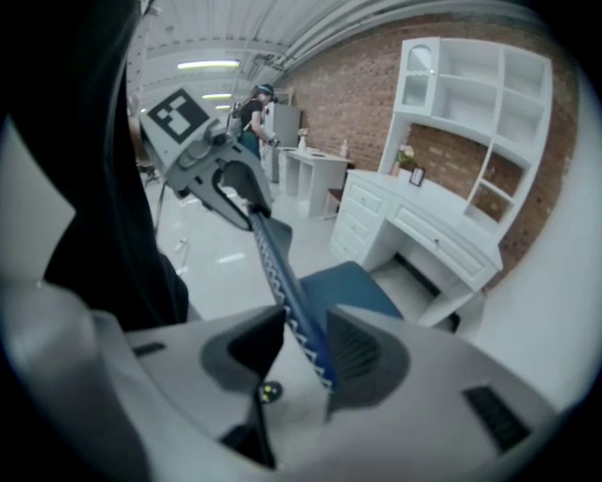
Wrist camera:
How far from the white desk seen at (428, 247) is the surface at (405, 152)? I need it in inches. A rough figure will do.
~34 inches.
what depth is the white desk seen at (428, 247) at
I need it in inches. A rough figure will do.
~22 inches.
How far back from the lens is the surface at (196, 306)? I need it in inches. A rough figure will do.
~31 inches.
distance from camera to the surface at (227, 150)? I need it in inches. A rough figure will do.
~6 inches.
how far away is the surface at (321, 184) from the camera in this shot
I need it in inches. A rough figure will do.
~63 inches.
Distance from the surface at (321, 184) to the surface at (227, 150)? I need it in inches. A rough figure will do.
~61 inches.
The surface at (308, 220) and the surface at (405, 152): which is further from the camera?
The surface at (308, 220).
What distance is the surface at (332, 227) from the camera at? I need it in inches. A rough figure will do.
~68 inches.
